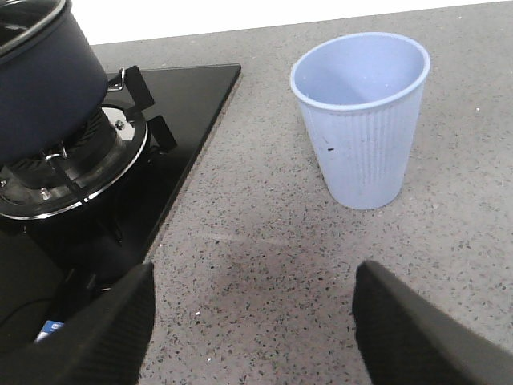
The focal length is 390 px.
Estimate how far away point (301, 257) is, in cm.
28.7
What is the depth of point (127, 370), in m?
0.091
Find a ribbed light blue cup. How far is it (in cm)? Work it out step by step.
Pixel: (357, 86)
Edges: (331, 194), (369, 32)
Size in the image = sqrt((369 - 331)^2 + (194 - 32)^2) = 166 px
Real size ≈ 12.0 cm
Depth = focal length * real size / size in the image = 390 * 12.0 / 166 = 28.2 cm
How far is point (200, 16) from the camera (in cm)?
57.4
